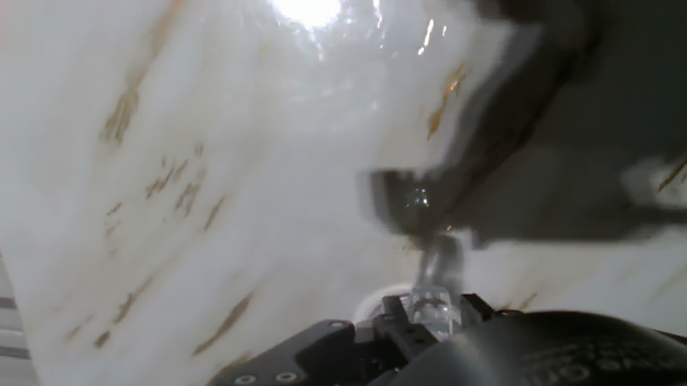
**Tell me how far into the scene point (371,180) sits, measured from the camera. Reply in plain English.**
It's 11.3 inches away.

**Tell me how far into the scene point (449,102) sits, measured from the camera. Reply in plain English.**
It's 10.5 inches away.

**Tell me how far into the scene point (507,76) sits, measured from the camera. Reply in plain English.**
It's 10.3 inches away.

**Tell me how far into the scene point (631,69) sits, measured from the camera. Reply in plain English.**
It's 10.0 inches away.

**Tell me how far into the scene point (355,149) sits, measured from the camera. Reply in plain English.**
It's 11.1 inches away.

